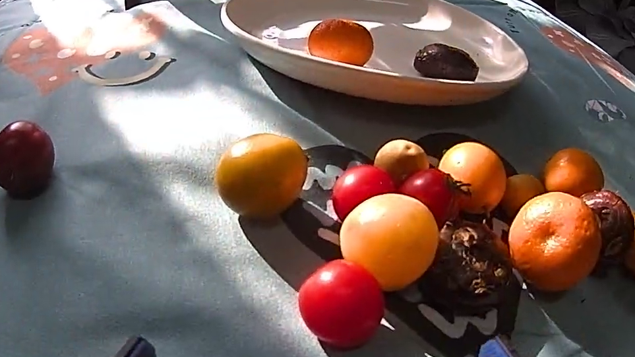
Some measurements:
Prompt: Along the viewing direction, how far away is the red tomato (centimetres)?
Response: 13.7 centimeters

Prompt: Measure the width of the red tomato from the image. Answer in centimetres.
Response: 3.2 centimeters

Prompt: Taking depth into account, what's the distance between the red tomato at [340, 301] and the lone plum at [21, 158] (centimetres)?
Response: 17.4 centimeters

